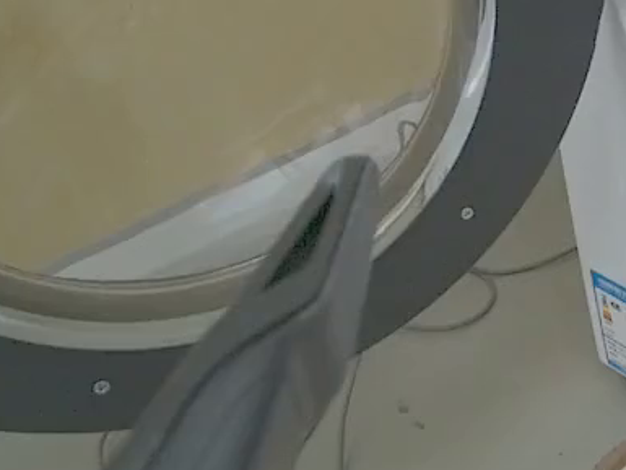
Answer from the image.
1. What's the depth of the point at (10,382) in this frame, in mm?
444 millimeters
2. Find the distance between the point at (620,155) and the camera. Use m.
0.514 meters
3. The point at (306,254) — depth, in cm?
9.7 centimeters
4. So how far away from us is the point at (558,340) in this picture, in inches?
30.7 inches
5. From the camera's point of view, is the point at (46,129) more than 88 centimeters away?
no
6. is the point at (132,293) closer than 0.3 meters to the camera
no
